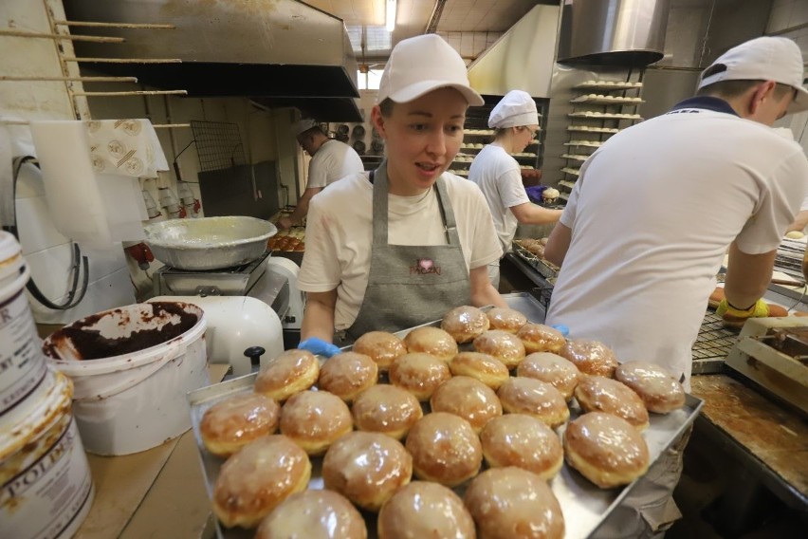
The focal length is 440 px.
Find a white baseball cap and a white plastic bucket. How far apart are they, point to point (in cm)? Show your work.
White baseball cap: pixel (424, 70), depth ≈ 73.6 cm
White plastic bucket: pixel (132, 376), depth ≈ 67.4 cm
Difference in the image plane ≈ 67.5 cm
Depth difference = 73.6 − 67.4 = 6.2 cm
Total distance = √(difference in the image plane² + depth difference²) = √(67.5² + 6.2²) = 67.8 cm
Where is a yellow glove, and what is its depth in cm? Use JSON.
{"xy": [741, 314], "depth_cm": 105.5}
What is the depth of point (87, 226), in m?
0.913
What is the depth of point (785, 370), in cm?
82.9
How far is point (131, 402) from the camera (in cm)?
68.8
